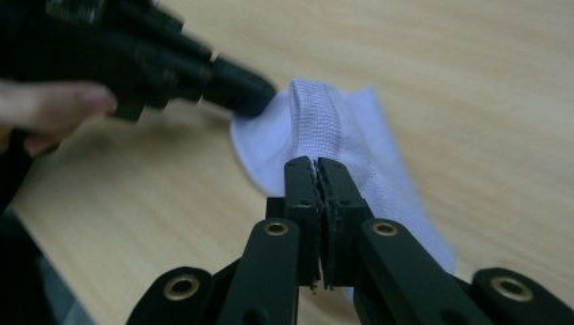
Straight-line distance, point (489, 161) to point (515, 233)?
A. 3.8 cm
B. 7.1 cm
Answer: A
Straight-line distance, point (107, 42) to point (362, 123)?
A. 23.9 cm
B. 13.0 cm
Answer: B
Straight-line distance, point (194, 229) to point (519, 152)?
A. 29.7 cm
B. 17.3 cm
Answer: B
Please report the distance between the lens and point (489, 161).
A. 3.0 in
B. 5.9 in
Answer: B
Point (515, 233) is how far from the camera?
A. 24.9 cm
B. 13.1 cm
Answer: B
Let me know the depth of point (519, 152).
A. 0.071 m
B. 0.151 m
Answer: B
